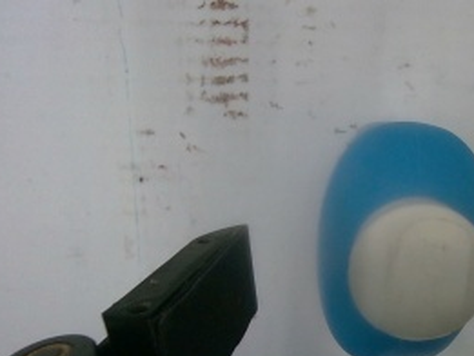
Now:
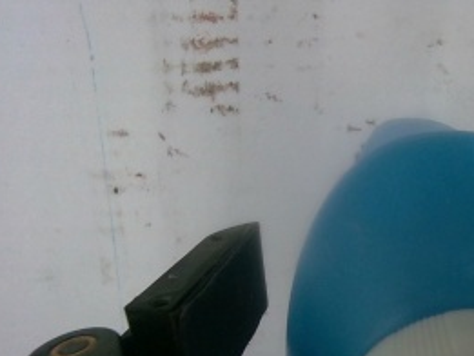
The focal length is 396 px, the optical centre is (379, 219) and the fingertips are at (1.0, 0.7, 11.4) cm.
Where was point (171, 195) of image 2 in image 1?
[189, 183]
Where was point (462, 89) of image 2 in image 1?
[425, 102]
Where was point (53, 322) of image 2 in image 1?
[80, 293]
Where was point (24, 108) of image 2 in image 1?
[66, 110]
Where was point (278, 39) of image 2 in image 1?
[281, 59]
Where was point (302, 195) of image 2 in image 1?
[297, 185]
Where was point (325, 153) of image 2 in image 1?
[317, 150]
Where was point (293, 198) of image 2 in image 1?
[290, 188]
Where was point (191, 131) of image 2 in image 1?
[207, 131]
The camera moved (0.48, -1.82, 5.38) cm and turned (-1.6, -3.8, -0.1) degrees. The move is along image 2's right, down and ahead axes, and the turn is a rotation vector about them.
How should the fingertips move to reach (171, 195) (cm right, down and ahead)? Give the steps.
Match in image 1: (189, 183)
Lens distortion: small
With the camera's turn undone = (189, 183) rotated by (1.6, 3.8, 0.1) degrees = (220, 173)
Parallax in x = 220 − 171 = 49 px
Pixels from centre = 220 − 379 = -159 px
Depth = (focal length × move right − pixels from centre × move ahead) ÷ parallax = (396 × 0.48 − (-159) × 5.38) ÷ 49 = (190.08 − (-855.42)) ÷ 49 = 1045.5 ÷ 49 = 21.3 cm
Right of the camera = (x − centre x) × depth ÷ focal length = (171 − 379) × 21.3 ÷ 396 = -11.2 cm
Down from the camera = (y − centre y) × depth ÷ focal length = (195 − 219) × 21.3 ÷ 396 = -1.3 cm
From the fingertips = (right, down, depth) − fingertips = (-11.2, -1.3, 21.3) − (1.0, 0.7, 11.4) = (-12.2, -2.0, 9.9) cm
Between the fingers? no
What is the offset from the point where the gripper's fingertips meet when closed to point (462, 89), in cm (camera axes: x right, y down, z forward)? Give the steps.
Match in image 1: (425, 102)
Lens distortion: small
With the camera's turn undone = (425, 102) rotated by (1.6, 3.8, 0.1) degrees = (453, 89)
Parallax in x = 453 − 462 = -9 px, too small to triangulate
Depth by eye ≈ 20.4 cm
Right of the camera = (x − centre x) × depth ÷ focal length = (462 − 379) × 20.4 ÷ 396 = 4.3 cm
Down from the camera = (y − centre y) × depth ÷ focal length = (89 − 219) × 20.4 ÷ 396 = -6.7 cm
From the fingertips = (right, down, depth) − fingertips = (4.3, -6.7, 20.4) − (1.0, 0.7, 11.4) = (3.3, -7.4, 9.0) cm
Between the fingers? no
